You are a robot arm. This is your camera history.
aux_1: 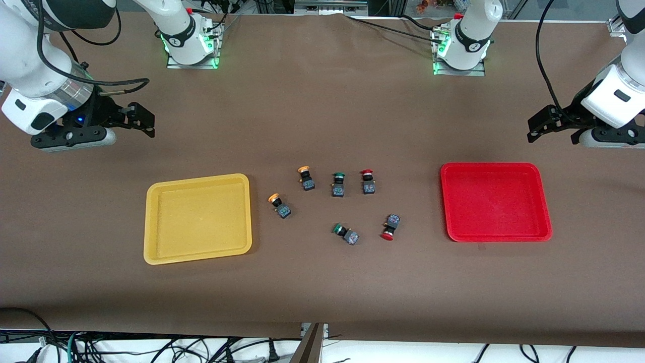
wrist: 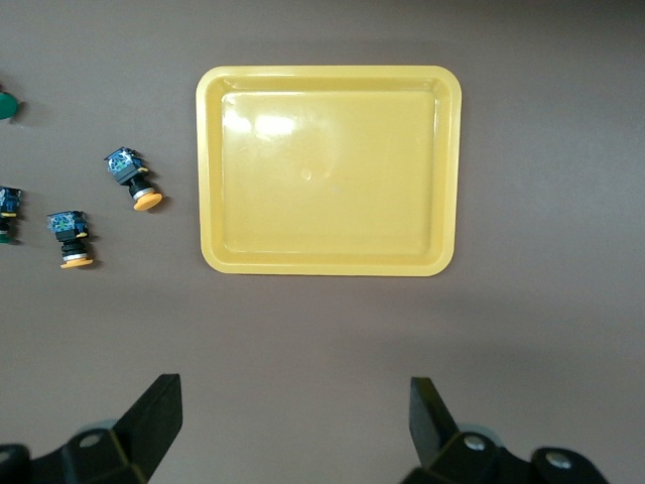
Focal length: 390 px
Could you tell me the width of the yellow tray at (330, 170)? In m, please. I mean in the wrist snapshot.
I'd say 0.338 m.
